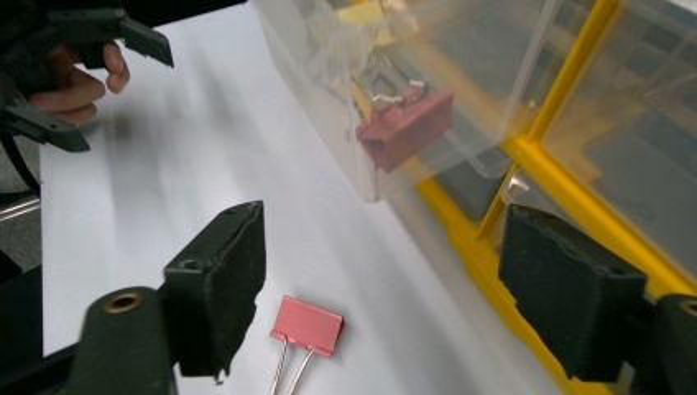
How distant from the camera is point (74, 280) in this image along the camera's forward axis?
270 mm

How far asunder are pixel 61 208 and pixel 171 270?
0.33 meters

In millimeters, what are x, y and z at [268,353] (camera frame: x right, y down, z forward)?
(-52, 101, 232)

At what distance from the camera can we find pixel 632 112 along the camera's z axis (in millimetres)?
118

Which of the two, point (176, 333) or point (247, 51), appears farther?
point (247, 51)

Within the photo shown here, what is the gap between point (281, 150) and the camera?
32.9 centimetres

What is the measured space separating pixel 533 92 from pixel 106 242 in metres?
0.32

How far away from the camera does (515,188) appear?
173 millimetres

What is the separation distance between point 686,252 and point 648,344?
84 millimetres

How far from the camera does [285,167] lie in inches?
12.52

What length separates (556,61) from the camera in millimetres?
129

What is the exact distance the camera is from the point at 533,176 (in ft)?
0.54

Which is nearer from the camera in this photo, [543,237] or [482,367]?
[543,237]

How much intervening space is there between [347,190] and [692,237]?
0.709 ft

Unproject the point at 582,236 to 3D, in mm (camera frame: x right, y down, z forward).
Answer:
(52, 9, 79)

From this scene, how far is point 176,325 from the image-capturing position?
0.07 meters

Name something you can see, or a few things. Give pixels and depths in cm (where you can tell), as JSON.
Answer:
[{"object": "drawer", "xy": [428, 81]}, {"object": "clip", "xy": [306, 325], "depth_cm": 22.4}]

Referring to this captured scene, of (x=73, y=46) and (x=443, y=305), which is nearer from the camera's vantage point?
(x=443, y=305)
